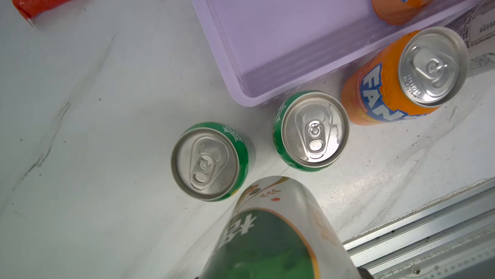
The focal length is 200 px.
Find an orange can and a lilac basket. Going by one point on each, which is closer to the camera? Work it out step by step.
Orange can: pixel (411, 78), depth ≈ 15.0 cm
Lilac basket: pixel (283, 37), depth ≈ 24.6 cm
Comparison: 15.0 < 24.6
Closer to the camera: orange can
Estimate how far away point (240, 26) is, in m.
0.242
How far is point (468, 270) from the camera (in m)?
0.305
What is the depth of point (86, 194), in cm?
27.1
